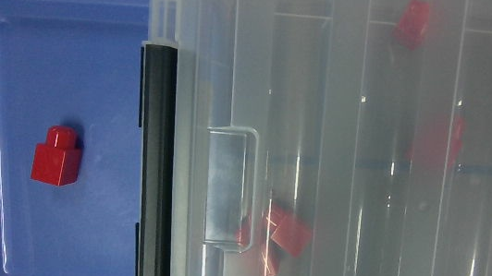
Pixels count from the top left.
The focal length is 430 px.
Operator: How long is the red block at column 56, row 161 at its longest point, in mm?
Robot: 59 mm
